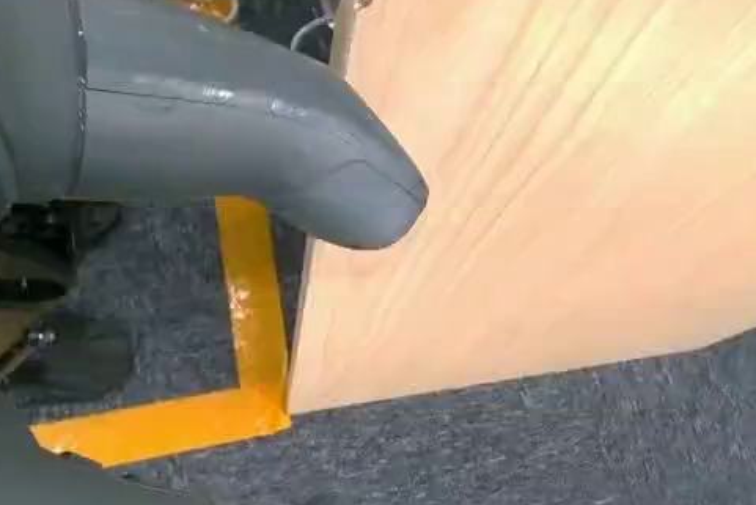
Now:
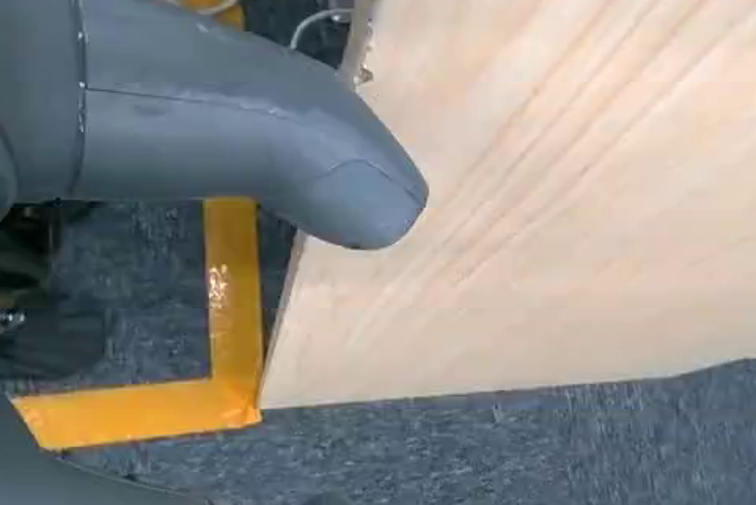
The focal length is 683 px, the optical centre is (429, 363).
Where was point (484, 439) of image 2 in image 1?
[516, 426]
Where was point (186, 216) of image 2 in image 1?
[201, 231]
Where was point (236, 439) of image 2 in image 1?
[269, 446]
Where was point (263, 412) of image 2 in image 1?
[293, 417]
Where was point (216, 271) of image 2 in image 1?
[234, 283]
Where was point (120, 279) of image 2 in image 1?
[143, 298]
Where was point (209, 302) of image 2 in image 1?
[231, 314]
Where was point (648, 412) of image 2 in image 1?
[678, 386]
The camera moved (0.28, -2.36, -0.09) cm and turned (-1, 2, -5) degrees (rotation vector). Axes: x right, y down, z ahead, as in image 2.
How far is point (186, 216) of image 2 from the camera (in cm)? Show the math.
Match in image 1: (201, 231)
Lens distortion: small
Without the rotation = (201, 231) rotated by (1, -2, 5) degrees = (186, 196)
Shift in y = 196 - 216 = -20 px
Pixels from centre = 196 - 363 = -167 px
Depth = (focal length * move down - pixels from centre * move ahead) / shift = (683 * (-2.36) - (-167) * (-0.09)) / (-20) = (-1611.88 - 15.03) / (-20) = -1626.91 / (-20) = 81.3 cm
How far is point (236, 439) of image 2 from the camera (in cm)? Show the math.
Match in image 1: (269, 446)
Lens distortion: small
Without the rotation = (269, 446) rotated by (1, -2, 5) degrees = (238, 419)
Shift in y = 419 - 439 = -20 px
Pixels from centre = 419 - 363 = 56 px
Depth = (focal length * move down - pixels from centre * move ahead) / shift = (683 * (-2.36) - 56 * (-0.09)) / (-20) = (-1611.88 - (-5.04)) / (-20) = -1606.84 / (-20) = 80.3 cm
